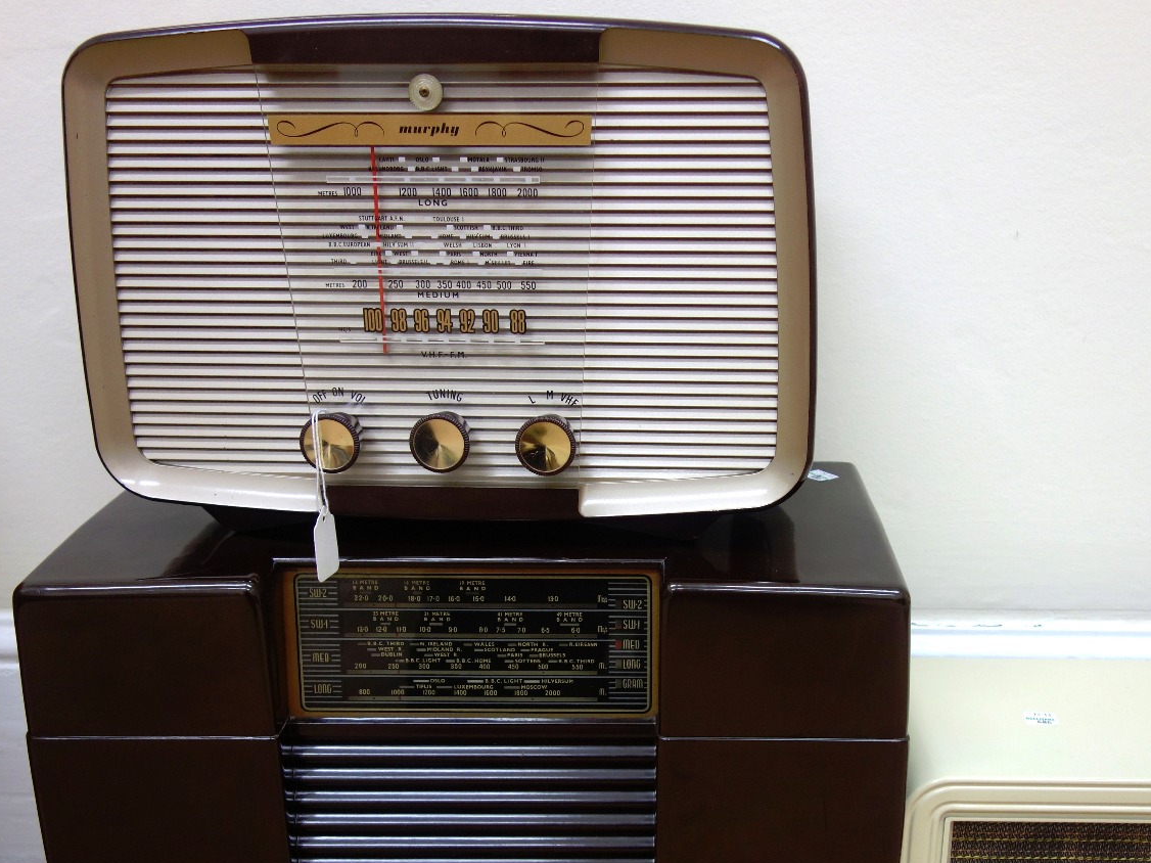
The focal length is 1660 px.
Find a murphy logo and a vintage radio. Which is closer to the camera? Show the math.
Murphy logo: at (429, 130), depth ≈ 90.5 cm
Vintage radio: at (473, 790), depth ≈ 100.5 cm
Compare the depths: 90.5 < 100.5
Closer: murphy logo
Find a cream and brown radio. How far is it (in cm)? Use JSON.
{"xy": [447, 263], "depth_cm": 92.7}
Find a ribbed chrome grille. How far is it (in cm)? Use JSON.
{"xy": [590, 310], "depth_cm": 93.7}
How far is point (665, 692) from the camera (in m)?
0.974
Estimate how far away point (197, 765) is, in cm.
97.9
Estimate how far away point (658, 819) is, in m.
1.000
